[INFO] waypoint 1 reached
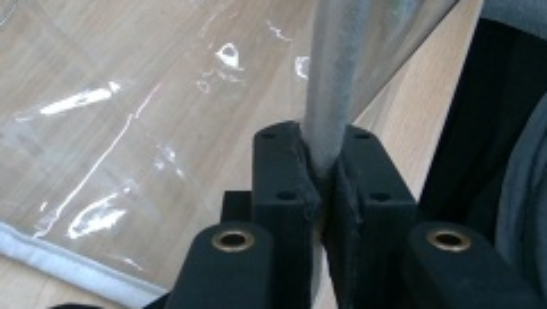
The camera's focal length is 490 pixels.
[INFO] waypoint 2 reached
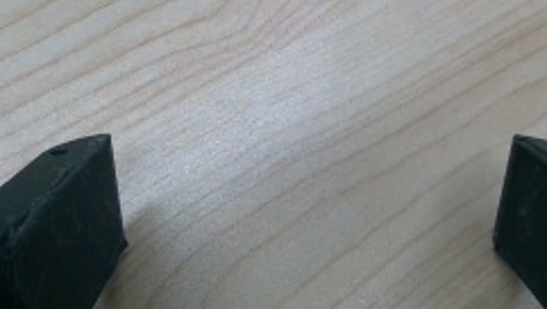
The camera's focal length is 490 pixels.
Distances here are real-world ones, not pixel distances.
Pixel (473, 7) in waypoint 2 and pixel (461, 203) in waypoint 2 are 0.056 m apart.
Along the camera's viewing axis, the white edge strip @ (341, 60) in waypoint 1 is 0.093 m out.
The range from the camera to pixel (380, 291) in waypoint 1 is 0.086 m.
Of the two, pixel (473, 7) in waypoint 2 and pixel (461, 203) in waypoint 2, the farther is pixel (473, 7) in waypoint 2.
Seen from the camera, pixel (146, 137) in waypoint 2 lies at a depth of 0.113 m.
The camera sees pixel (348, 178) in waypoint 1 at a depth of 0.095 m.
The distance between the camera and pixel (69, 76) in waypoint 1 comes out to 0.236 m.
